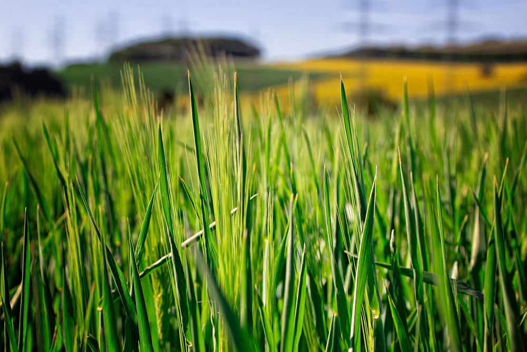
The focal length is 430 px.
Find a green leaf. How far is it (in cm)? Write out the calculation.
Position in the image: (172, 243)
Edges: (159, 123), (187, 338)
Apparent size = √((187 - 159)² + (338 - 123)²) = 217 px
Physical size ≈ 21.0 cm
Depth = focal length × physical size / apparent size = 430 × 21.0 / 217 = 41.6 cm
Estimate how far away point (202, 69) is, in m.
0.437
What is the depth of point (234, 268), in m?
0.419
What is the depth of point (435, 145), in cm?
45.0
